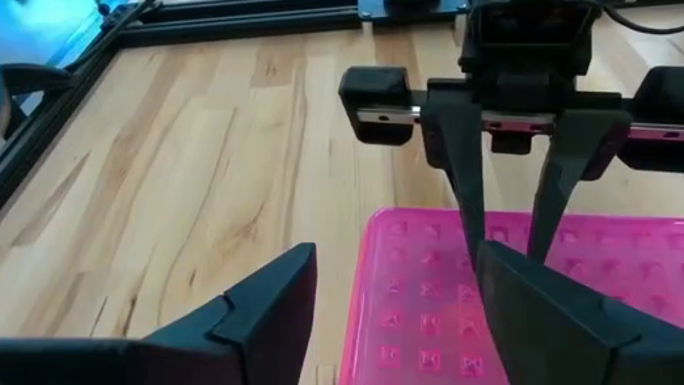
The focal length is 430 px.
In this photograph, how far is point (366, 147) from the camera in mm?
366

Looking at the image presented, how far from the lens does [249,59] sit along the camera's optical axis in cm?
49.4

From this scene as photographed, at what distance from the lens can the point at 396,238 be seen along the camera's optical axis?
0.224 meters

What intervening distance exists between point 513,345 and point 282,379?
0.152ft

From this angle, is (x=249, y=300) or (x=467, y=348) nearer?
(x=249, y=300)

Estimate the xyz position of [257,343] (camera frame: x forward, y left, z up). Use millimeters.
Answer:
(65, 13, -23)

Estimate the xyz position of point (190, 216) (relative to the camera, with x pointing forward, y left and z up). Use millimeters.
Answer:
(336, 117, -19)

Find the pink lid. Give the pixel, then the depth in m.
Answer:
(430, 295), 0.200 m

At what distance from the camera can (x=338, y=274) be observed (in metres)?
0.283

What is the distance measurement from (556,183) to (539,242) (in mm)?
27

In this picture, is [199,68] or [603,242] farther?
[199,68]

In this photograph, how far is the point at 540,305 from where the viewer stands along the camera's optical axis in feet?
0.242

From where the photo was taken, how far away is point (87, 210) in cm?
35.4

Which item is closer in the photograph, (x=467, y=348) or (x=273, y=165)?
(x=467, y=348)

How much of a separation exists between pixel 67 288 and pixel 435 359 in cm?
26.1

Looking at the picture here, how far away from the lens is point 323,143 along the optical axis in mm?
377

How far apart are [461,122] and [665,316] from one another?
0.124 meters

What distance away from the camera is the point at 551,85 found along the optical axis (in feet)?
0.650
